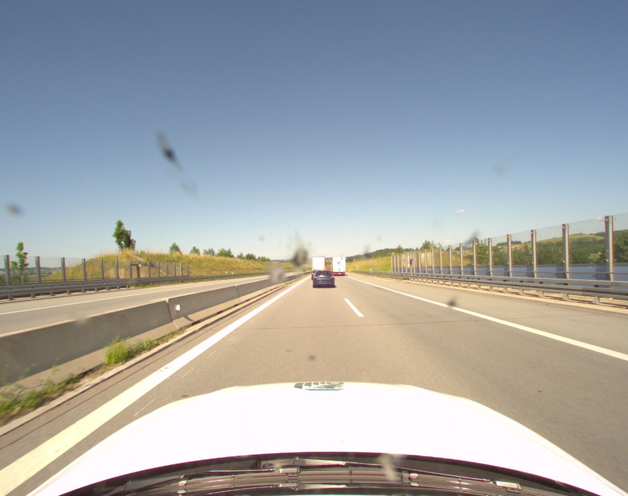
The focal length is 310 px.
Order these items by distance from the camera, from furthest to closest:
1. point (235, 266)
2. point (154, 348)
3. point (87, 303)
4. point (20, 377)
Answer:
1. point (235, 266)
2. point (87, 303)
3. point (154, 348)
4. point (20, 377)

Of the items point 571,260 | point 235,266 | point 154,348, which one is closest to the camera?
point 154,348

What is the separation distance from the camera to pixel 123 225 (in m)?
37.3

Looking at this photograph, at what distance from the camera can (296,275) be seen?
145ft

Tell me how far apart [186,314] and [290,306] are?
512 cm

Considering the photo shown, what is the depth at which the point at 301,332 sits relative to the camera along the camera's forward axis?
7.19m

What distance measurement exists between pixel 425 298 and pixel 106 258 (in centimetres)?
3681

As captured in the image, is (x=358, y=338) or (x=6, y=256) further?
(x=6, y=256)

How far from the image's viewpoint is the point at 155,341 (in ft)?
19.9

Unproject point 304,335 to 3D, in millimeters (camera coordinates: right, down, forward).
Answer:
(-215, 1976, 6904)

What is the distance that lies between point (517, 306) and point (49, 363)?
13077mm

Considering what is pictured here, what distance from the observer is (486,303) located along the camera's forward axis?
12.3 meters

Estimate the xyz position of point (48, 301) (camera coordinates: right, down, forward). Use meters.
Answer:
(-15.73, 3.16, 18.03)

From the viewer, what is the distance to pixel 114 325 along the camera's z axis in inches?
207

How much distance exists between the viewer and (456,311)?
10.3m

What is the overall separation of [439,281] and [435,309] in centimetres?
1734

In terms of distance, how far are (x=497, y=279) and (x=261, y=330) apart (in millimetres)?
17159

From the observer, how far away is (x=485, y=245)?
36091 mm

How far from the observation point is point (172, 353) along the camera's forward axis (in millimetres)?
5468

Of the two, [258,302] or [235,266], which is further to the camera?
[235,266]

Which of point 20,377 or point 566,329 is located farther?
point 566,329

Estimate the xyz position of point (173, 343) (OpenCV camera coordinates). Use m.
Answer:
(-2.85, 1.93, 6.12)

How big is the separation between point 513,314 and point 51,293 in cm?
2769
